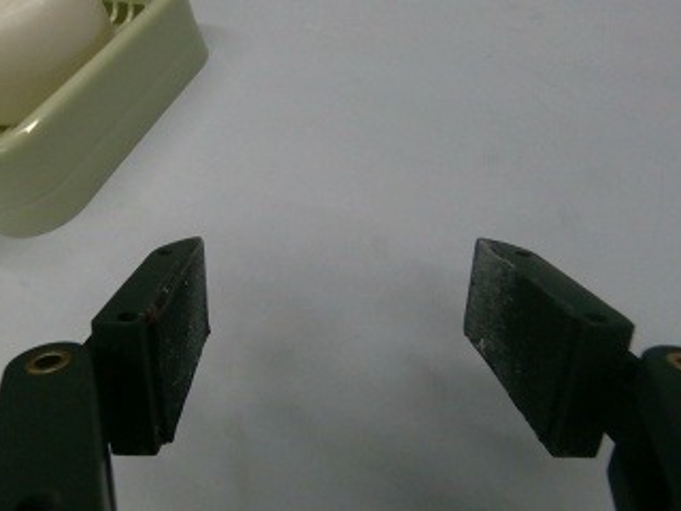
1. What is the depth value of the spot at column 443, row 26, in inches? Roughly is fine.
8
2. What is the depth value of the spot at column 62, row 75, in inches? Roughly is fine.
6
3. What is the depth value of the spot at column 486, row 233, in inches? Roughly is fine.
6
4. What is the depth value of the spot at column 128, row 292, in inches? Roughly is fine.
3
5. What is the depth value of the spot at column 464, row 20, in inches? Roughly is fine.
8
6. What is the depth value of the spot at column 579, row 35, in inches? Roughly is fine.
8
